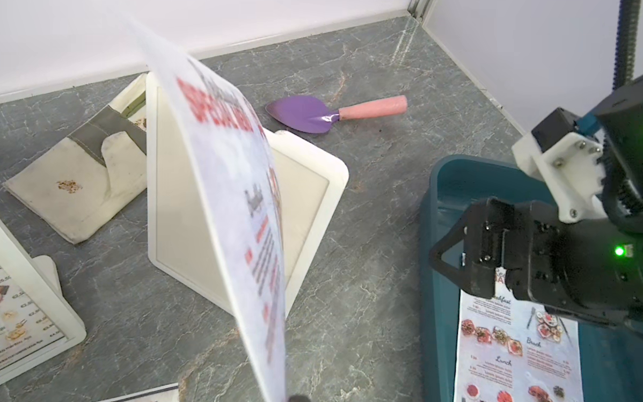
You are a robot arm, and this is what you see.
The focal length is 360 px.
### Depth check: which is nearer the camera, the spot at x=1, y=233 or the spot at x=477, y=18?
The spot at x=1, y=233, by the look of it.

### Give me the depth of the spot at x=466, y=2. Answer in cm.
Maybe 73.8 cm.

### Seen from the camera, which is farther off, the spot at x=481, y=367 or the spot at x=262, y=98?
The spot at x=262, y=98 is further.

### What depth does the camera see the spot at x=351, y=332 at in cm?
The depth is 40.7 cm.

